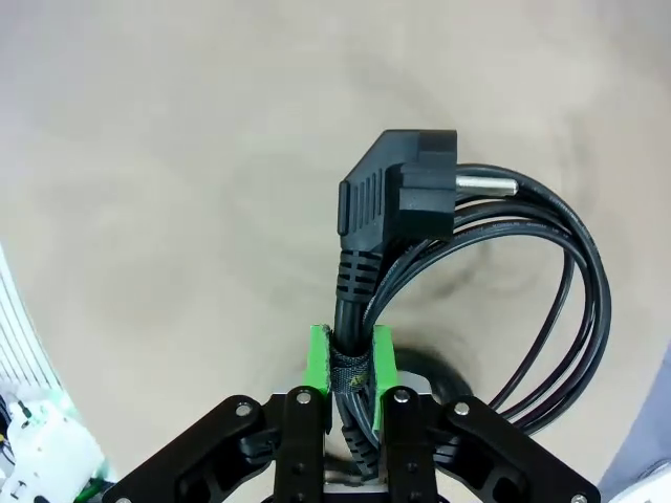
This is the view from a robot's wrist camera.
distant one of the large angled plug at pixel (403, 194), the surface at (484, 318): surface at (484, 318)
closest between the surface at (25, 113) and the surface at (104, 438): surface at (25, 113)
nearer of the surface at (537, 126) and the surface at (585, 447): surface at (537, 126)
